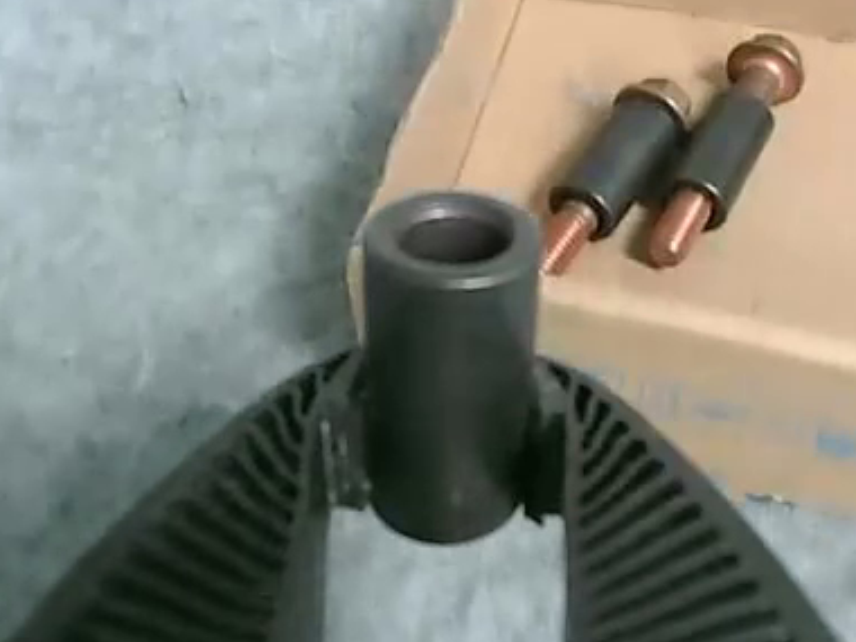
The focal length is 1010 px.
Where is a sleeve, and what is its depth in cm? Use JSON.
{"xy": [447, 321], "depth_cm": 10.3}
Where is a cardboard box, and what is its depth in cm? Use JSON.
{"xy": [816, 411], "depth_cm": 17.4}
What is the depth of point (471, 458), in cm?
11.3
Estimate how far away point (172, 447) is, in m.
0.206
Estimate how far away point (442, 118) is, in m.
0.223
